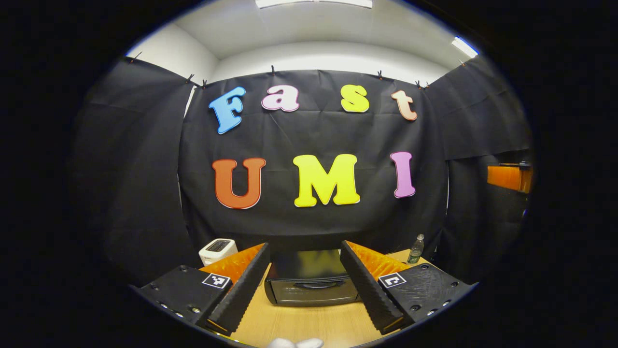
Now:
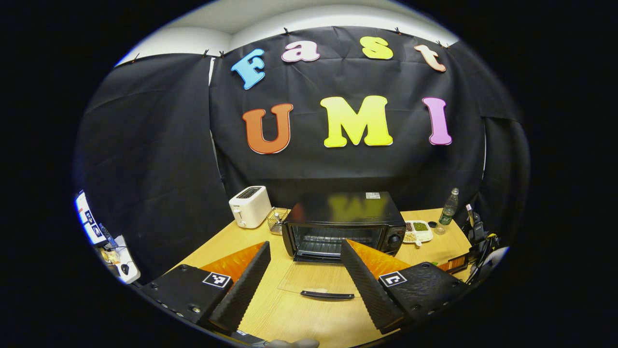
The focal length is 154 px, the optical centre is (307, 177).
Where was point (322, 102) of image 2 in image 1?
[295, 160]
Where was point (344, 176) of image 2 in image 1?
[312, 233]
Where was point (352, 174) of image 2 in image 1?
[321, 232]
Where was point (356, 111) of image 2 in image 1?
[327, 171]
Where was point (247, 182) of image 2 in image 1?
[214, 234]
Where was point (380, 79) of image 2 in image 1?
[352, 136]
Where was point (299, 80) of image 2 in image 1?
[274, 132]
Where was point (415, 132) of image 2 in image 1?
[381, 188]
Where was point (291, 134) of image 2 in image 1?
[262, 191]
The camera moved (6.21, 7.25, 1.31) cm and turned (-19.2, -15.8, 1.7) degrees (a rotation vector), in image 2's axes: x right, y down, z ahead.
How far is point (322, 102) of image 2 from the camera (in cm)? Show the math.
Same point in image 1: (295, 160)
Lens distortion: too large to triangulate
Depth by eye ≈ 71.3 cm
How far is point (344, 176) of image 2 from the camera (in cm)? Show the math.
Same point in image 1: (312, 233)
Lens distortion: too large to triangulate
Depth by eye ≈ 75.8 cm
